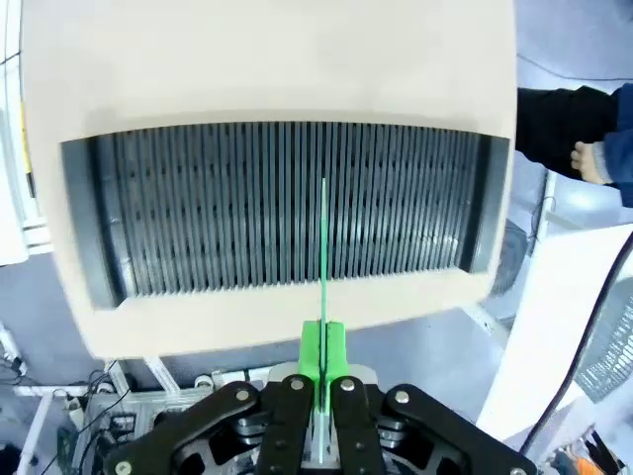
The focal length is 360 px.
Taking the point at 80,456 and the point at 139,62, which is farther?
the point at 80,456

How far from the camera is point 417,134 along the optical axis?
1.192ft

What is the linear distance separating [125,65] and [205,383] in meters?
1.473

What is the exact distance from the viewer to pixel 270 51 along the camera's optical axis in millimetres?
315

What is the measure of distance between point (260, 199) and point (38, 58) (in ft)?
0.972

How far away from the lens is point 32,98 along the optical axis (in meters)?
0.263

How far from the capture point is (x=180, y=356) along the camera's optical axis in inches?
57.20

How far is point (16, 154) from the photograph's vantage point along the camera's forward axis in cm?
38.0

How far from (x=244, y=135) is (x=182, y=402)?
1391 mm

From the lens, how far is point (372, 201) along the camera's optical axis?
0.381 m

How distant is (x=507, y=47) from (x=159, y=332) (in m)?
0.581

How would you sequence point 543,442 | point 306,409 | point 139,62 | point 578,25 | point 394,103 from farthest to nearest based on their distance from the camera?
point 543,442 → point 578,25 → point 394,103 → point 139,62 → point 306,409

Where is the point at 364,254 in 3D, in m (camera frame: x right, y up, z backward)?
(0.056, -0.008, -0.406)

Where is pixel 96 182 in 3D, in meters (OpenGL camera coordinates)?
(-0.208, 0.062, -0.289)

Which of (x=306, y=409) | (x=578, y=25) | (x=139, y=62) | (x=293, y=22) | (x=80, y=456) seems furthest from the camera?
(x=578, y=25)

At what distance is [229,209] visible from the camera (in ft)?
1.140

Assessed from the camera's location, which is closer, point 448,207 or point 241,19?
point 241,19

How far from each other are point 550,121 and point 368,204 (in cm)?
65.5

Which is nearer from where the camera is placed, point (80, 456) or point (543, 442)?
point (80, 456)

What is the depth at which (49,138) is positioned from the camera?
287mm

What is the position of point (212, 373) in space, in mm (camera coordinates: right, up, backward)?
(-479, -581, -1524)

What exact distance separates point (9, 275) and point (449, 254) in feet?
5.357

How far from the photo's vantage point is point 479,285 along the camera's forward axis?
504 millimetres
